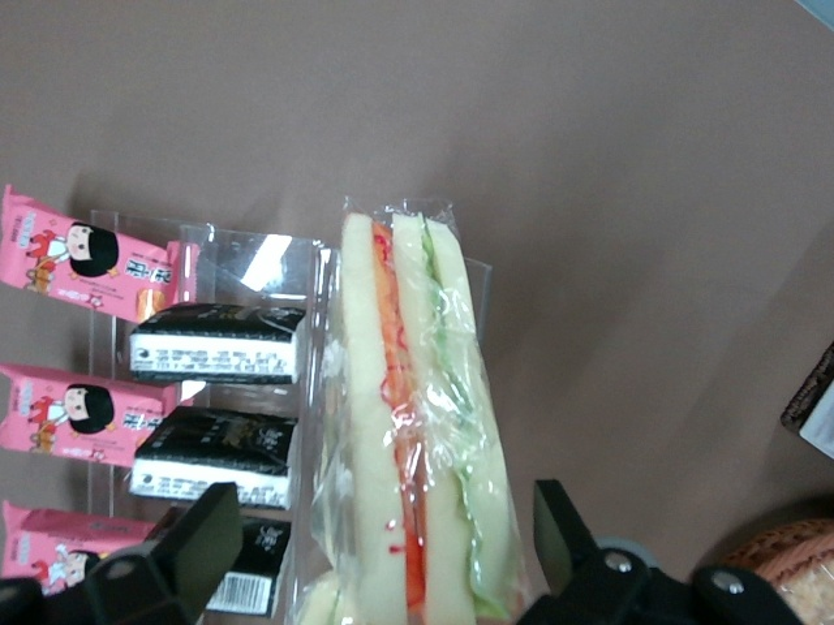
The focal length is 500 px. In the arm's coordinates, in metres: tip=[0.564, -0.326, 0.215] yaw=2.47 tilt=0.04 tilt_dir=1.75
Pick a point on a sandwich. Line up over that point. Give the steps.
Sandwich: pixel (403, 429)
Spot straight below the gripper: (391, 485)
Gap right in the image ≈ 0.004 m
Gap up in the image ≈ 0.019 m
Image right, in the arm's axes = (cos(yaw), sin(yaw)) = (cos(2.47), sin(2.47)) = (-0.783, 0.622)
Image up, in the arm's axes = (-sin(yaw), cos(yaw)) = (-0.622, -0.783)
Move = gap right × image right + gap up × image up = 0.004 × (-0.783, 0.622) + 0.019 × (-0.622, -0.783) = (-0.015, -0.012) m
New position = tip + move = (0.564, -0.326) + (-0.015, -0.012) = (0.549, -0.338) m
Length of the move = √((-0.015)² + (-0.012)²) = 0.019 m
Lined up to begin with (within 0.02 m)? 0.019 < 0.02, so yes
